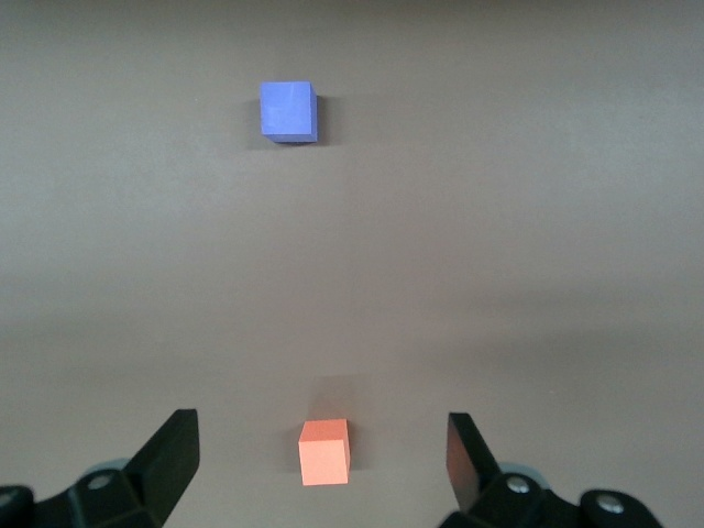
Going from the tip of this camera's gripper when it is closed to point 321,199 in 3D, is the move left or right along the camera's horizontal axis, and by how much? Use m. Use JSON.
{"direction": "left", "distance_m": 0.034}

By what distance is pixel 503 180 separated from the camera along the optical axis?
563 millimetres

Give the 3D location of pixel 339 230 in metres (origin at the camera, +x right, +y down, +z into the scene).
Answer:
(-0.021, -0.048, 0.578)

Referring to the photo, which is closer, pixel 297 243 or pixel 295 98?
pixel 295 98

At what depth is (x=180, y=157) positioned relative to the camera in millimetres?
571

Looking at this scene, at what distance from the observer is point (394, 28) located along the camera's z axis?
54.1 cm

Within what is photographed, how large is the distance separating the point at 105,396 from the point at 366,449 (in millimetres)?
392

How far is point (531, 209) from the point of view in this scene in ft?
1.861

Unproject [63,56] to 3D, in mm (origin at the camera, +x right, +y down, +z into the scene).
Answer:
(-385, -276, 556)

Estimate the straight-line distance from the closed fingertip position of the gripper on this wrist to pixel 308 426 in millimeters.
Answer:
480

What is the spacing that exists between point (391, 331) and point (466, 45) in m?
0.389

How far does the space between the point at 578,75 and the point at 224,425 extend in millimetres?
681

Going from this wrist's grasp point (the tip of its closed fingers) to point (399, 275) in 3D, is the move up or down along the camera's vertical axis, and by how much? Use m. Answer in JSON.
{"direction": "up", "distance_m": 0.046}

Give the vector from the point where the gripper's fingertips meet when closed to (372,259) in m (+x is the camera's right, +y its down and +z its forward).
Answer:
(0.035, -0.069, 0.418)

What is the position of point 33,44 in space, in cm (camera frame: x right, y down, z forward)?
(-42.2, -29.1, 55.5)

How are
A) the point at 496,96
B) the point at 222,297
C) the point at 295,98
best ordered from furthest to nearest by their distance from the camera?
1. the point at 222,297
2. the point at 496,96
3. the point at 295,98

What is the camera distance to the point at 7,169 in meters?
0.578

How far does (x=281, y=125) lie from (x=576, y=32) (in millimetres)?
394

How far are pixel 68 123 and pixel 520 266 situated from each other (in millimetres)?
641

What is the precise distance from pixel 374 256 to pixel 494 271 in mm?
165

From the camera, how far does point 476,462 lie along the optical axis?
116mm

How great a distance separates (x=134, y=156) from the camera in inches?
22.51

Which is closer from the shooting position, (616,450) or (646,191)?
(646,191)

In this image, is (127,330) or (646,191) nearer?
(646,191)

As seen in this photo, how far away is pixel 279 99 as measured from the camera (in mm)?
499

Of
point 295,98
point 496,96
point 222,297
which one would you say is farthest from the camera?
point 222,297

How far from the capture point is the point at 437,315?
59.0 cm
